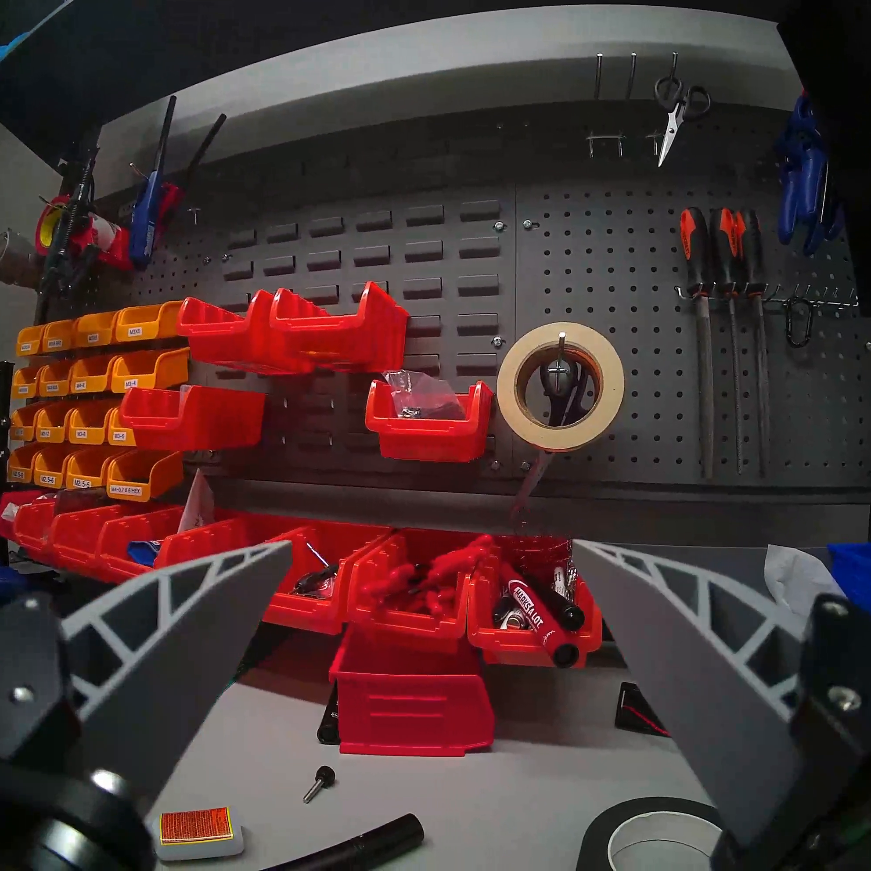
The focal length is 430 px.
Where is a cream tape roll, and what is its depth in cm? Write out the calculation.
Pixel: (510, 390)
Endpoints: (509, 426), (611, 345)
Apparent size = √((611 - 509)² + (426 - 345)²) = 130 px
Physical size ≈ 11.5 cm
Depth = focal length · physical size / apparent size = 430 · 11.5 / 130 = 38.0 cm
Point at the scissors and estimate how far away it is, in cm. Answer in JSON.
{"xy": [561, 378], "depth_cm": 45.0}
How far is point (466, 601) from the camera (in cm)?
34.1
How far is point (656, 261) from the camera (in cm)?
48.3
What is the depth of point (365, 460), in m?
0.561
